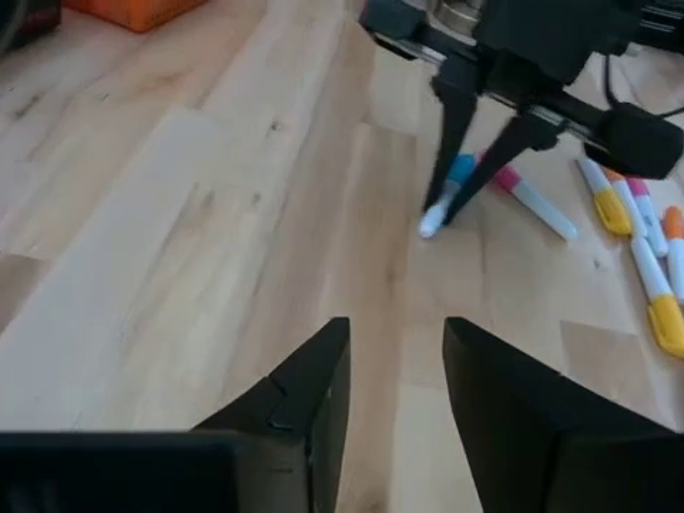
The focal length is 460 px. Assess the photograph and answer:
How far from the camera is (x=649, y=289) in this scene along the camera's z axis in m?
0.267

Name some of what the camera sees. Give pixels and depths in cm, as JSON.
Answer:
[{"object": "pink-capped marker", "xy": [527, 201], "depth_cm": 30.4}]

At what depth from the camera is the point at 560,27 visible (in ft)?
0.685

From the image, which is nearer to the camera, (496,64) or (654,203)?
(496,64)

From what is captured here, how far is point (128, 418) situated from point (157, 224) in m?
0.108

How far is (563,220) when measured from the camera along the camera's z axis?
11.49 inches

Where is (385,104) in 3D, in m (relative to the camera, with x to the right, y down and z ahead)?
(0.035, -0.121, 0.367)

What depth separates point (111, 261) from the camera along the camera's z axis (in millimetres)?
235

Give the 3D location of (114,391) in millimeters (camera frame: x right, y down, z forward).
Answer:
(-94, 56, 193)

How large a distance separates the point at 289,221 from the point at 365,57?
0.218 metres

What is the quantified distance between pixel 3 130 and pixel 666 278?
419mm

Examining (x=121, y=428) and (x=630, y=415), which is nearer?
(x=630, y=415)

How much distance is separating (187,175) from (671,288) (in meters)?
0.305

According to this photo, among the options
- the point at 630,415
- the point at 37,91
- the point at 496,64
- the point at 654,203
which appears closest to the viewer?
the point at 630,415

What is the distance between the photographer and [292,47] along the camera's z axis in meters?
0.406

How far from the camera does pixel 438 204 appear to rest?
283mm

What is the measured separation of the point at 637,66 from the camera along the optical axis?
0.496 meters

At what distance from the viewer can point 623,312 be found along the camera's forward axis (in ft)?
0.853
